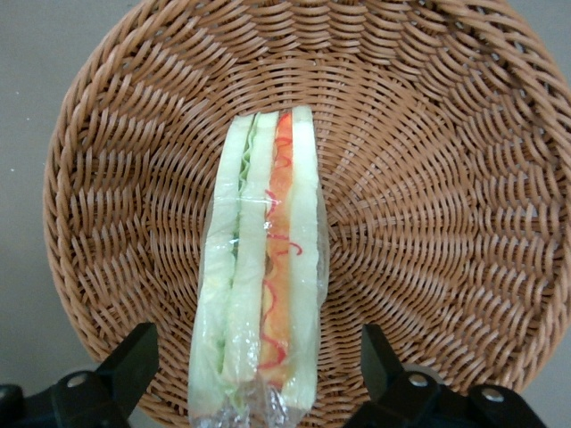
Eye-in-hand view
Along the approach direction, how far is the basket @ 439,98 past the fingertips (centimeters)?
It's 5.5 cm.
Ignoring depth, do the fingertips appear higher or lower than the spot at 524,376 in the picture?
The fingertips are higher in the picture.
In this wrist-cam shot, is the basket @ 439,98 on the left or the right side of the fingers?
Right.
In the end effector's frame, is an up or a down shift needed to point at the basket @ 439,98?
Move up.
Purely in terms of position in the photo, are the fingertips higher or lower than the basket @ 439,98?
In the photo, the fingertips appear lower than the basket @ 439,98.
